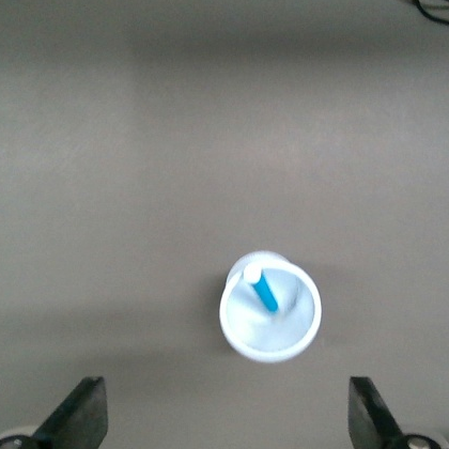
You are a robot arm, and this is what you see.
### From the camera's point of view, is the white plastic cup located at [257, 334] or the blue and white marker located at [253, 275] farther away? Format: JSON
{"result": "white plastic cup"}

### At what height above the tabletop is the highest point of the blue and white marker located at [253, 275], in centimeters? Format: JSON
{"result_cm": 9.1}

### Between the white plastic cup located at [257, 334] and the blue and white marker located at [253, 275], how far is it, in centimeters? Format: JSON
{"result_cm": 8.6}

